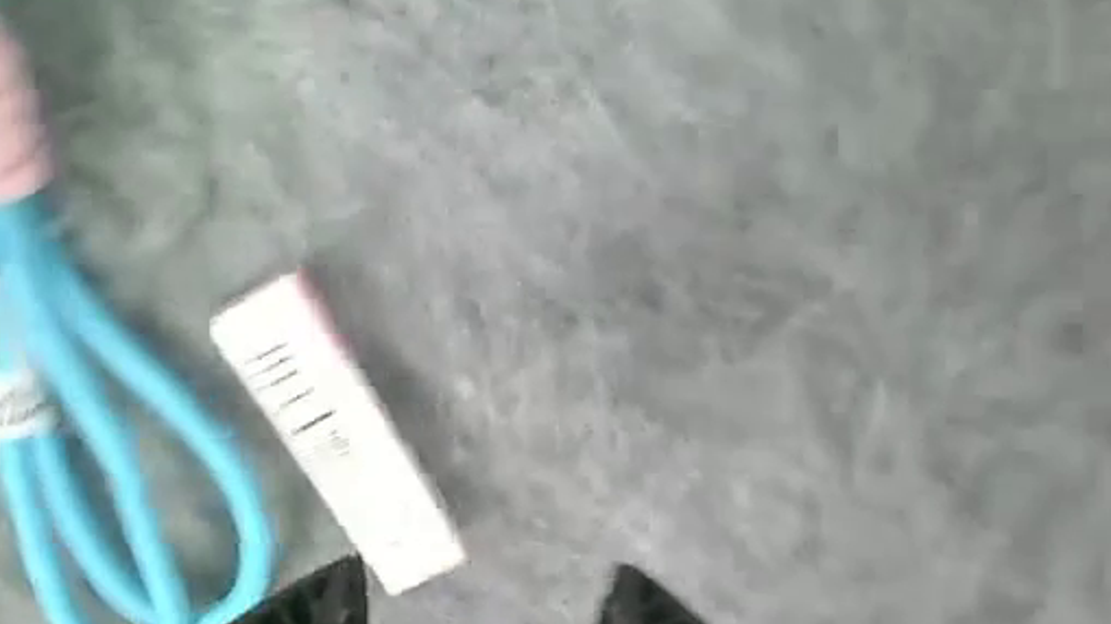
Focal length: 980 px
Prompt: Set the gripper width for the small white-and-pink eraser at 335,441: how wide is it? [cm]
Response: 1.9 centimetres

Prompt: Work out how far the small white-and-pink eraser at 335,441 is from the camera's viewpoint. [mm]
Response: 181 millimetres

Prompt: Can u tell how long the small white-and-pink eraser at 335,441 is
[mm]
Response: 64 millimetres

